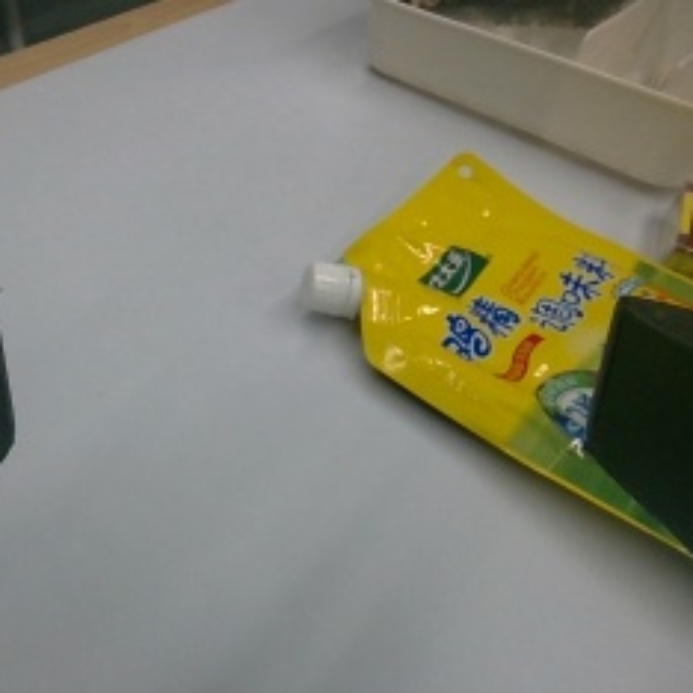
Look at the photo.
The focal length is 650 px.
[request] Reading the scene right to left like a line of text, which comes first, the white screw cap @ (333, 279) or the yellow pouch?
[reply] the yellow pouch
[request] Which way would a fan aimed from the white screw cap @ (333, 279) at the yellow pouch push the air, right or left as seen by the camera?
[reply] right
[request] With the gripper at the image centre, which of its sides is less likely to bump the box @ (573, 84), left or right?
[reply] left
